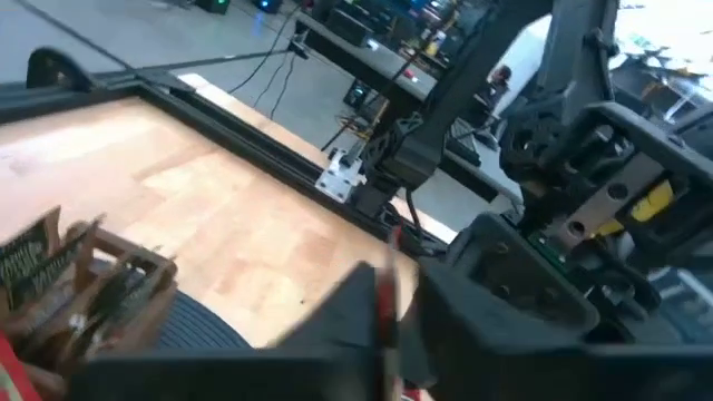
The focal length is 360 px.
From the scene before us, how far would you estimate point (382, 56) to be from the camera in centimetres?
109.6

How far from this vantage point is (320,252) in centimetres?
44.1

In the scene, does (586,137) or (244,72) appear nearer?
(586,137)

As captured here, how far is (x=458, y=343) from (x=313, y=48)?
1043 mm

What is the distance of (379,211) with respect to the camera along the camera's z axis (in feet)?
1.77

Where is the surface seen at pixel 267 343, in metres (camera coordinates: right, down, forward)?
(-0.078, 0.119, 0.306)

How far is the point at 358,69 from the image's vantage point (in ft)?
3.12

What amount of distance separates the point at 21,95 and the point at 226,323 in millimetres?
310

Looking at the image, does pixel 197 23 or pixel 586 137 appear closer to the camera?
pixel 586 137

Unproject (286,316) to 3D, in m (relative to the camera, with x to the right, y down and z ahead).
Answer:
(-0.068, 0.106, 0.339)

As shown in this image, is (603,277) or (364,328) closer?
(364,328)

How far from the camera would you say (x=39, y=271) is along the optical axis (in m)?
0.18

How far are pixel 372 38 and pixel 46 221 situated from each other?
1153 millimetres

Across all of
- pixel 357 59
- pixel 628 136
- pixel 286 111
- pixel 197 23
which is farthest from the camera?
pixel 197 23

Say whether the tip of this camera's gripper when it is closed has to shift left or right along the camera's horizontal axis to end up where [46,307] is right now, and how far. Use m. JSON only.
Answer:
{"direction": "left", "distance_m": 0.163}

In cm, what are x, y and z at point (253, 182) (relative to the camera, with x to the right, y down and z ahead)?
(-14.2, -2.9, 48.4)

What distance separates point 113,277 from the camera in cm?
20.0

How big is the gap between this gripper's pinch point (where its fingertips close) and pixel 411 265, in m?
0.43

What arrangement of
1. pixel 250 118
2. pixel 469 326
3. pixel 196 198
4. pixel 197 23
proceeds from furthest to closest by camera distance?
1. pixel 197 23
2. pixel 250 118
3. pixel 196 198
4. pixel 469 326

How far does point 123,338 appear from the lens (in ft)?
0.66

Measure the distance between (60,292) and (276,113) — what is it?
9.463ft

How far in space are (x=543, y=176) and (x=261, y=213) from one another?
0.35 meters

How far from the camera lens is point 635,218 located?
13.0 cm

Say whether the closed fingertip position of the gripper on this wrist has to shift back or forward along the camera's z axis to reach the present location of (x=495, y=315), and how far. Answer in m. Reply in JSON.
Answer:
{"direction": "back", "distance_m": 0.043}

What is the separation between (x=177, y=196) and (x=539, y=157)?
358 millimetres

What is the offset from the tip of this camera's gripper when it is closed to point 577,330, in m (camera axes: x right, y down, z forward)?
(0.074, 0.030, 0.028)

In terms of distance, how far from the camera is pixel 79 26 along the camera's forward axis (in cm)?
231.3
